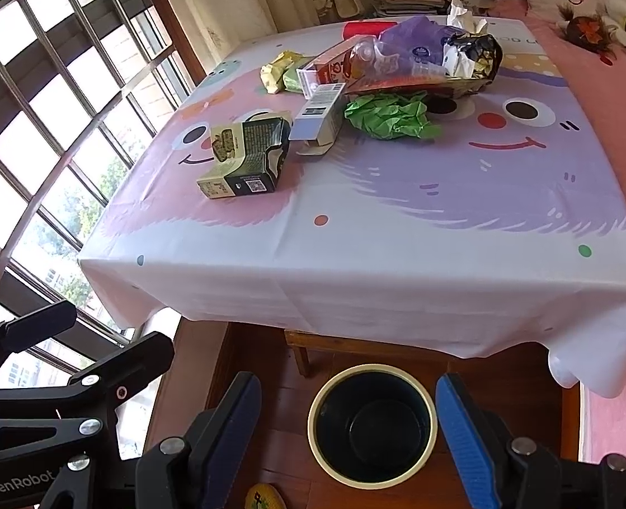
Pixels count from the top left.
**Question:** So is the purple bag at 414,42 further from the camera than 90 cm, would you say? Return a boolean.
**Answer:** False

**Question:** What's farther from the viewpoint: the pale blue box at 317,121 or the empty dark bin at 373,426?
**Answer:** The empty dark bin.

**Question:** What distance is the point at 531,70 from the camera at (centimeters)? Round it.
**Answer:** 38 cm.

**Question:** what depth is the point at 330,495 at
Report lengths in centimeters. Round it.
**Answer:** 73 cm.

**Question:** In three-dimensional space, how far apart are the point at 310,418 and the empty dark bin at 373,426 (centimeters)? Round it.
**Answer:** 28 cm.

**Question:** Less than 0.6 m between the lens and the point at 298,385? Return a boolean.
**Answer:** False

